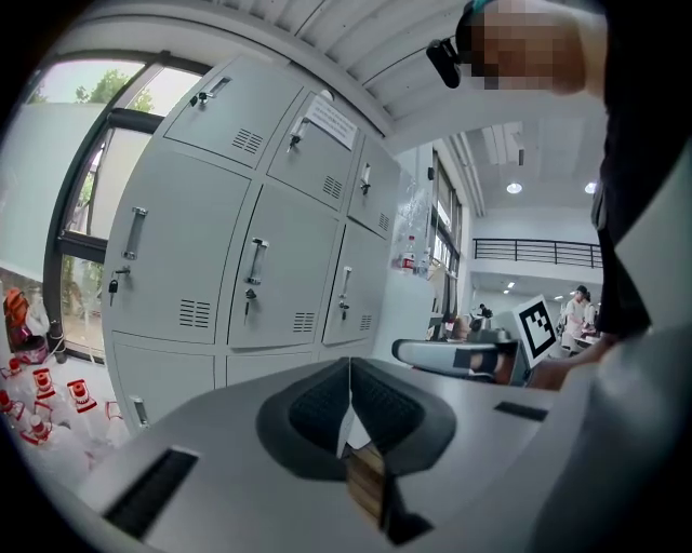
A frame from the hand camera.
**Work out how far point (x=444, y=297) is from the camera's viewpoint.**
about 211.6 centimetres

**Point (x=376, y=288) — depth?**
about 70.3 centimetres

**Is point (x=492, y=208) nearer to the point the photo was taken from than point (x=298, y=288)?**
no

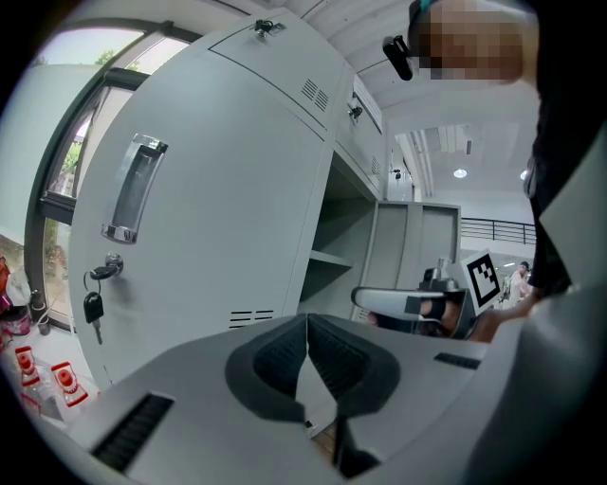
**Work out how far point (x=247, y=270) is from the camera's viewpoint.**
about 17.7 centimetres

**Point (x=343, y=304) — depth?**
about 45.6 centimetres

